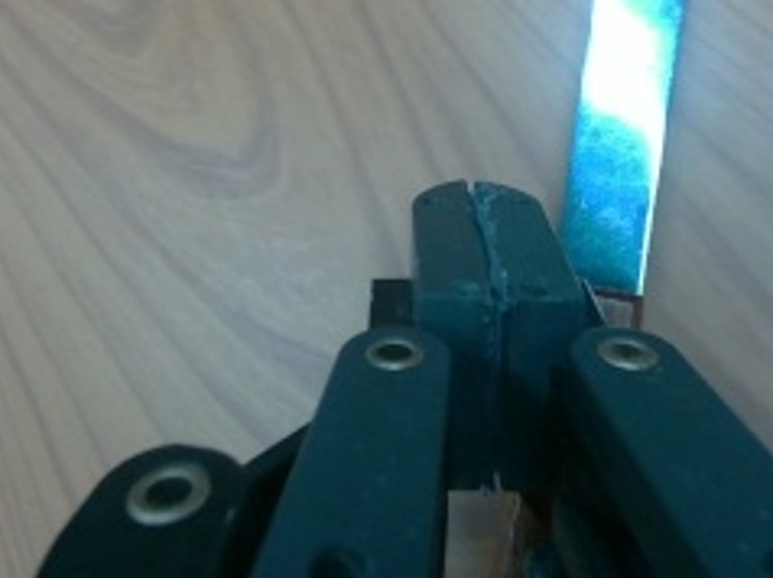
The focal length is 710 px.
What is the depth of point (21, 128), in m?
0.151
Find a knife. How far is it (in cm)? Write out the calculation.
Location: (625, 50)
Opposite edges: (588, 43), (677, 56)
Apparent size = √((677 − 588)² + (56 − 43)²) = 90 px
Physical size ≈ 1.5 cm
Depth = focal length × physical size / apparent size = 710 × 1.5 / 90 = 11.8 cm
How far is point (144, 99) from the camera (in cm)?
14.4
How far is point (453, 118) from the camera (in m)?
0.125
